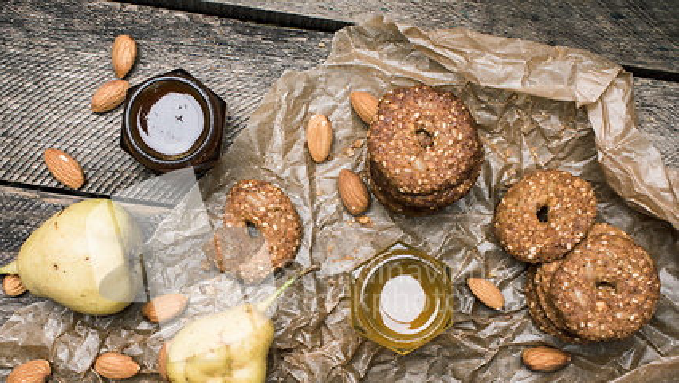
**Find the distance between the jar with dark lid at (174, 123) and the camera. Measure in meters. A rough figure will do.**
About 0.36 m

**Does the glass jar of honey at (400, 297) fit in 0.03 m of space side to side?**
No

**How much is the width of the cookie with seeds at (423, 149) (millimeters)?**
About 65 mm

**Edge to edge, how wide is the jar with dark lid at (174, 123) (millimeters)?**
About 60 mm

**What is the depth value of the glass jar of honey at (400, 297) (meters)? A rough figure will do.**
About 0.36 m

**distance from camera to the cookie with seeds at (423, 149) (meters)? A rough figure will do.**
About 0.34 m

